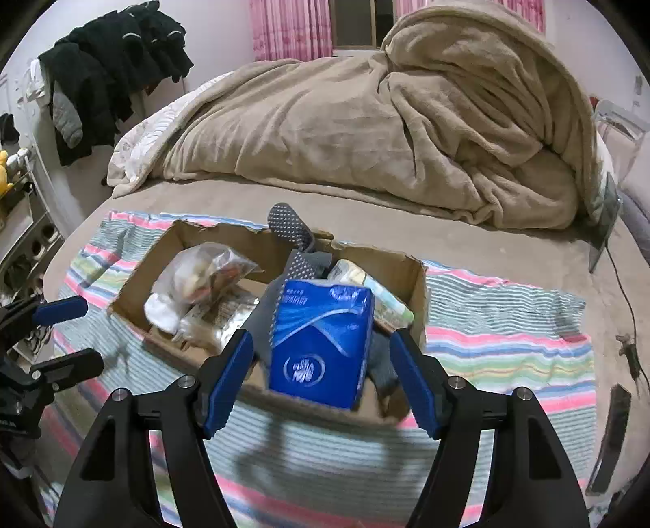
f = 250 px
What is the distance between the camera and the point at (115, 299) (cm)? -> 17.2
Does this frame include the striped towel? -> Yes.
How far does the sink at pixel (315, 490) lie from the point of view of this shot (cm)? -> Not found.
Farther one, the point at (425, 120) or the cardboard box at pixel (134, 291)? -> point at (425, 120)
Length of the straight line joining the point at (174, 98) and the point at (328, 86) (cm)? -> 167.5
